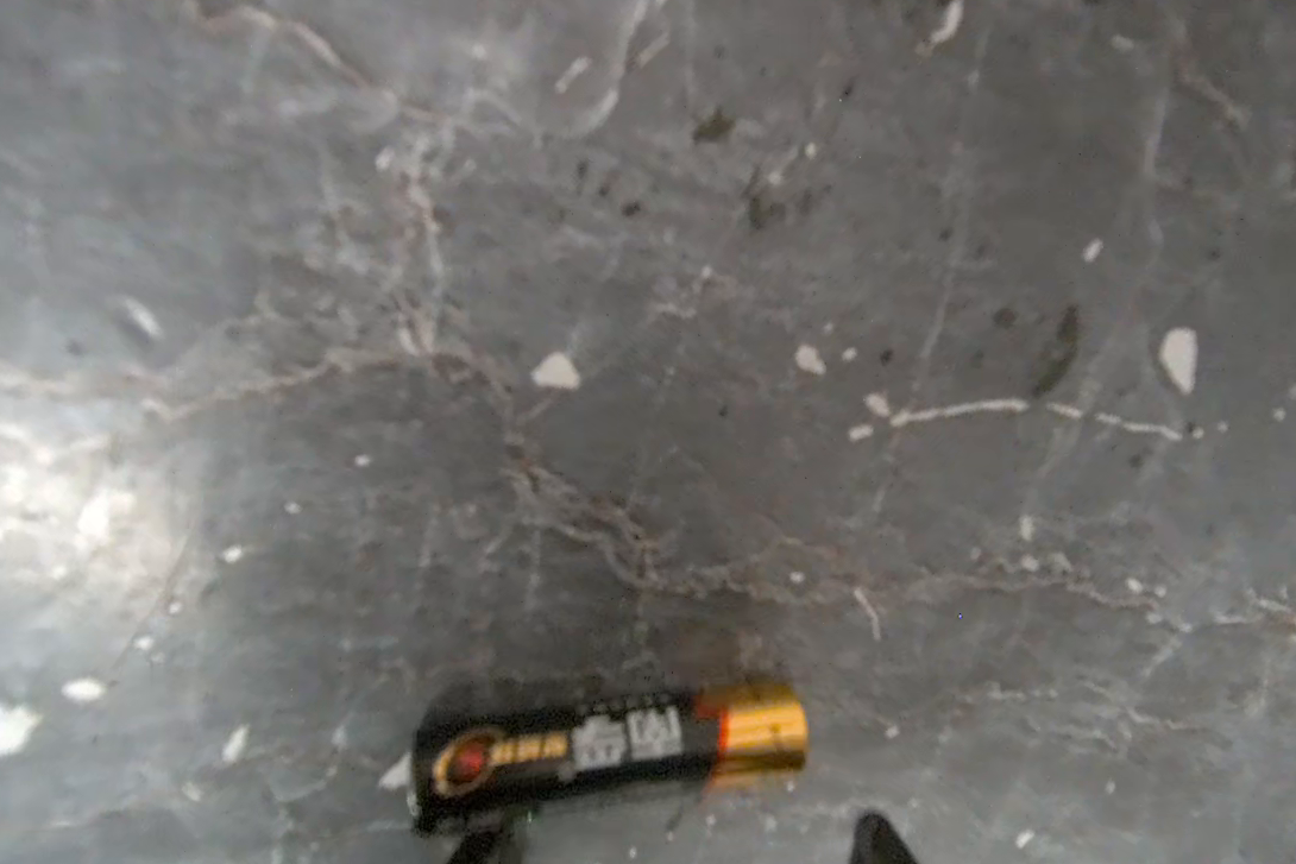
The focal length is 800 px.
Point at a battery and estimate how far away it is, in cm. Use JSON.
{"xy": [494, 764], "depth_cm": 8.7}
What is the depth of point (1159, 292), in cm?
9.6
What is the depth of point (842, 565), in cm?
9.6
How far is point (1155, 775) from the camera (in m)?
0.131
